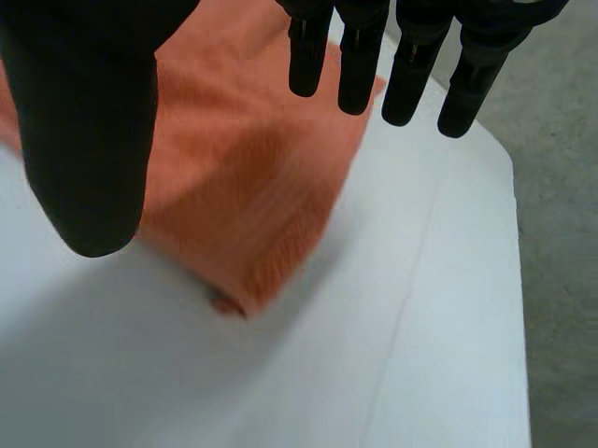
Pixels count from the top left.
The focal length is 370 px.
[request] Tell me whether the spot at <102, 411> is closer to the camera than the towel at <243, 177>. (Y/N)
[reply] Y
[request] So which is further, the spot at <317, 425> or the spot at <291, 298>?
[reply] spot at <291, 298>
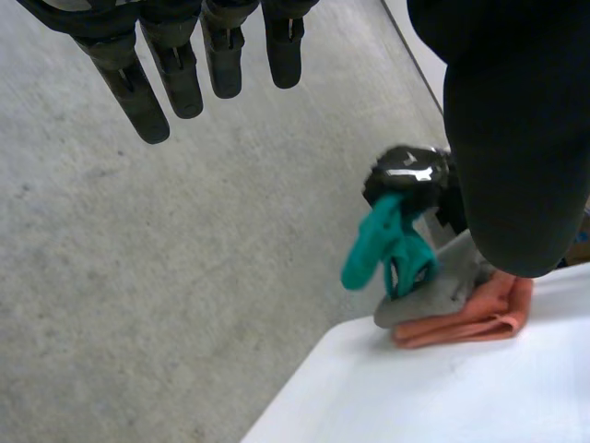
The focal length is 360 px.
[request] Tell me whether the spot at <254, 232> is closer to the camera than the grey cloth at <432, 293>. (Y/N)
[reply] N
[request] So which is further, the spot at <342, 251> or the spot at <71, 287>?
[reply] spot at <342, 251>
